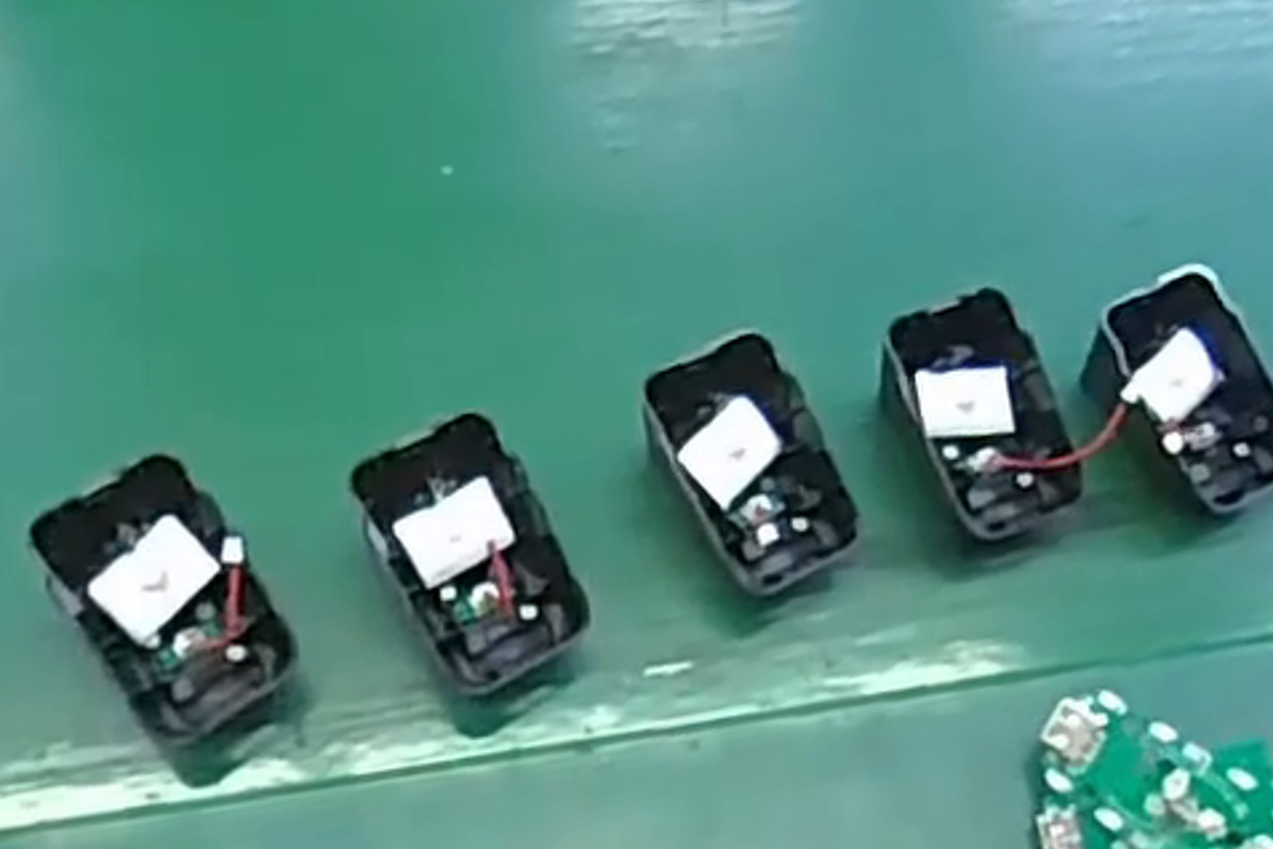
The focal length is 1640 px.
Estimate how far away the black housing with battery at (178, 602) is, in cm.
42.7
